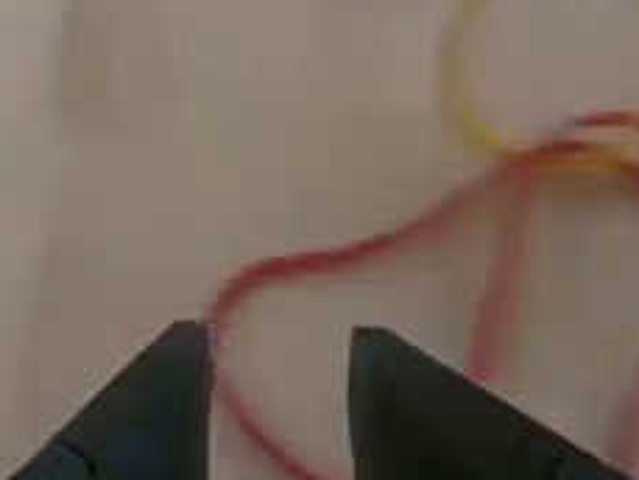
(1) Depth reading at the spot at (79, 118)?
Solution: 0.162 m.
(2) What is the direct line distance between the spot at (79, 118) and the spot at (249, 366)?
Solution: 0.056 m.
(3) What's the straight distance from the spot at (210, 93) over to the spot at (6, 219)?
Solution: 0.043 m.
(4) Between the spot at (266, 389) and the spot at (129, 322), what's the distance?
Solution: 0.025 m.
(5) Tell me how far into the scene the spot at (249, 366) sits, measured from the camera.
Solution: 0.144 m.
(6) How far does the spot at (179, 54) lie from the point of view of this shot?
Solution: 0.165 m.
